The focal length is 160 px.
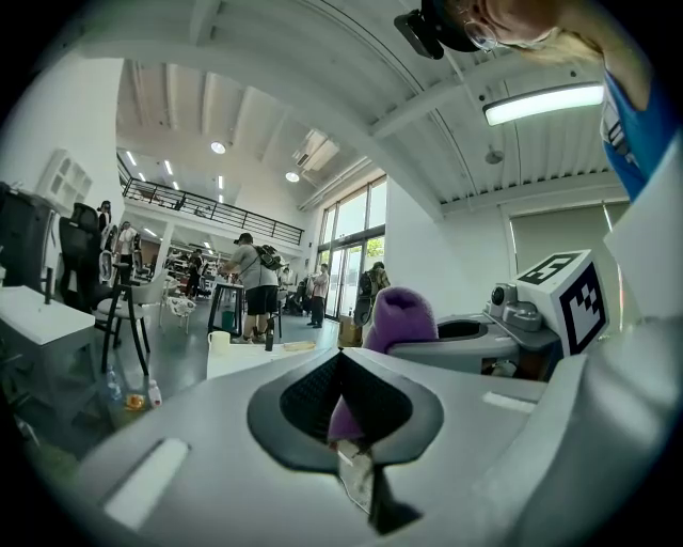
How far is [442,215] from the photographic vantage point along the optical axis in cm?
258.8

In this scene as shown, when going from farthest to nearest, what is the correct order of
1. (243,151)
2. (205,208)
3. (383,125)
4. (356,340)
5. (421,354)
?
1. (205,208)
2. (243,151)
3. (356,340)
4. (383,125)
5. (421,354)

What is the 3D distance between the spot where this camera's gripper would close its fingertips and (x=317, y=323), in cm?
412.2

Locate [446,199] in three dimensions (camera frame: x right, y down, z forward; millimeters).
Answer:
(1905, -1252, 2480)

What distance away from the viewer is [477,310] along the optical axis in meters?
2.020

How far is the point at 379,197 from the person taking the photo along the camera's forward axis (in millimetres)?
4427

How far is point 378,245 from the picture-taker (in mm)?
4249

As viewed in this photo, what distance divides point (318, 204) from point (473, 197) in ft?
18.490

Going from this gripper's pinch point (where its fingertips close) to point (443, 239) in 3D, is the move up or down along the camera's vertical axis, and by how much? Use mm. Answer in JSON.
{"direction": "up", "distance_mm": 570}

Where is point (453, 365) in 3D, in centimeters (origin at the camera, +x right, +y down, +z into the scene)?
(8.2, 7.2, 9.4)

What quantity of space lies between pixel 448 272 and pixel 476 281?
0.484 m

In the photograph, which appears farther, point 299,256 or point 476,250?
point 299,256

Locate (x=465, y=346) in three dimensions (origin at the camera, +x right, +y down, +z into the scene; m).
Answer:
(0.090, 0.056, 0.092)

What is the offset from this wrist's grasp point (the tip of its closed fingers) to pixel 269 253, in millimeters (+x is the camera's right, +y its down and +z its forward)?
(-964, -251, 1936)

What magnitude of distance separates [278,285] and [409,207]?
3.024 meters

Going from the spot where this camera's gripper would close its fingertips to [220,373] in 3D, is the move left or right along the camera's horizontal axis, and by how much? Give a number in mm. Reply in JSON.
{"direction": "left", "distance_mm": 451}

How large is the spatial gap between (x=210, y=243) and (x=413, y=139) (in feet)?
21.535

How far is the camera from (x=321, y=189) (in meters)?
5.760

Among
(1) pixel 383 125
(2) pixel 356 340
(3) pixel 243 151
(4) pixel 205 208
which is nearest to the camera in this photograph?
(1) pixel 383 125

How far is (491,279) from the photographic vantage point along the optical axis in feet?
6.308

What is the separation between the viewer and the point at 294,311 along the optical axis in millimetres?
5091

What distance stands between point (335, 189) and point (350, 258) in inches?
108.46

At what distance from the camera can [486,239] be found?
2030 mm

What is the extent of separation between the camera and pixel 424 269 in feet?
9.263

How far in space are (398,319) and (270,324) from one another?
34.37 inches

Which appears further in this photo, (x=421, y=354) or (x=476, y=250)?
(x=476, y=250)

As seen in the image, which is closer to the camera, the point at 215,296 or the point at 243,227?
the point at 215,296
